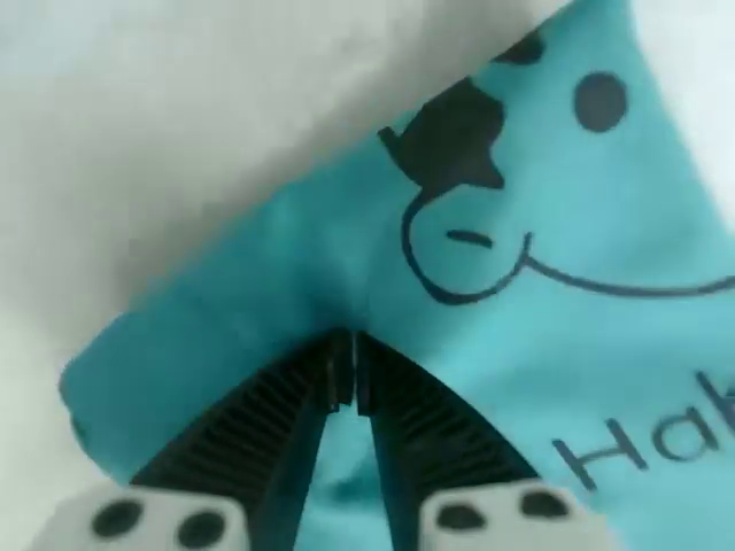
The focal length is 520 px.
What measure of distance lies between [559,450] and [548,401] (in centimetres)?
1.5

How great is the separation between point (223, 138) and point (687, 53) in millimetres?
108

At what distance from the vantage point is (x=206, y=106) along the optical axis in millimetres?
119

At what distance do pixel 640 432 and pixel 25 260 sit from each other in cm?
16.4

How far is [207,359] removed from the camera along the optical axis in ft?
0.42

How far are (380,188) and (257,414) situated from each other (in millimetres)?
57

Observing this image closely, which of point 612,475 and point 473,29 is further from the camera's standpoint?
point 612,475

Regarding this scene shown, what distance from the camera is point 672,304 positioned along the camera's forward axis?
0.13 meters

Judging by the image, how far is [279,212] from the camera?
0.12m

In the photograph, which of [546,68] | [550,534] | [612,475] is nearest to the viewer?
[550,534]

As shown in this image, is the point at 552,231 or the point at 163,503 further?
the point at 552,231

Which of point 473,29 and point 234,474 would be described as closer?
point 234,474

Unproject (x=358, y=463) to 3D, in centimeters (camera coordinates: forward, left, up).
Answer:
(13.9, 0.5, -5.0)

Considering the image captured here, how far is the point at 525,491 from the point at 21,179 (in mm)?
128

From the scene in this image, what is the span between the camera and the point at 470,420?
0.10 metres

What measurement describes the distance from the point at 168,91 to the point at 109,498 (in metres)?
0.09

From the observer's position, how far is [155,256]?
130 millimetres

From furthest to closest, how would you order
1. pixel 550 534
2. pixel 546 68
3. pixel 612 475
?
pixel 612 475 → pixel 546 68 → pixel 550 534

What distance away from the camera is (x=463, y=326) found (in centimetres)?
12.8

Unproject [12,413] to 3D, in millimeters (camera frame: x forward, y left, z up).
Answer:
(143, 101, -38)

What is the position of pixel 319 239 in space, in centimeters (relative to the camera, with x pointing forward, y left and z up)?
(12.2, 1.4, 0.9)

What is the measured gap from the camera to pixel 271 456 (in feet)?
0.29

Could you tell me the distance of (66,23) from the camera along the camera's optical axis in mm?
112
